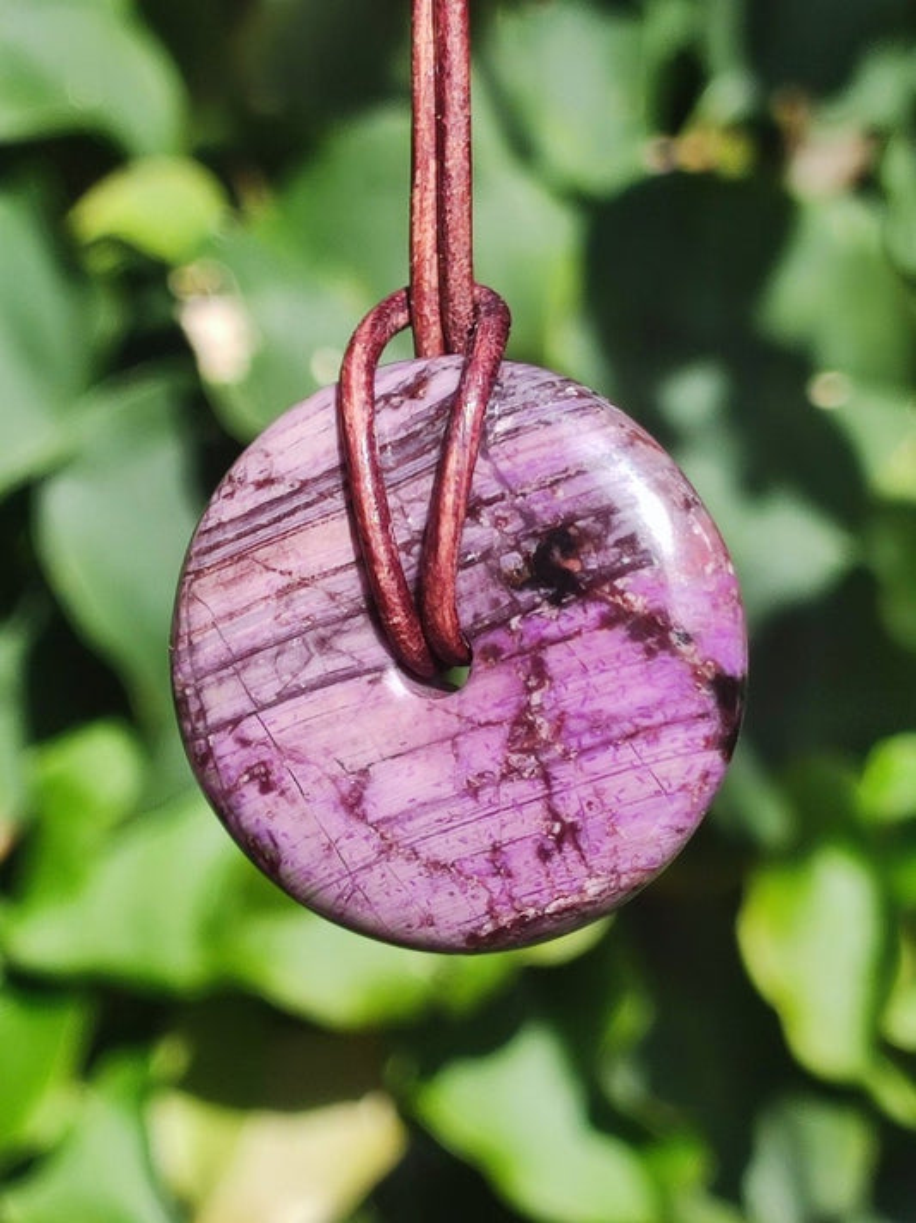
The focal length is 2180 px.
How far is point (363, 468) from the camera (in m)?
0.158
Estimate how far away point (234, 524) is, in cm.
16.4
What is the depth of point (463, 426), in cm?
15.7
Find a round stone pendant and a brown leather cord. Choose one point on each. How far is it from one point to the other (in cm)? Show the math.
Round stone pendant: at (533, 698), depth ≈ 15.8 cm
Brown leather cord: at (458, 481), depth ≈ 15.6 cm
Offset across the image ≈ 1.6 cm
Depth offset = 15.8 - 15.6 = 0.2 cm
Total distance = √(offset across the image² + depth offset²) = √(1.6² + 0.2²) = 1.6 cm
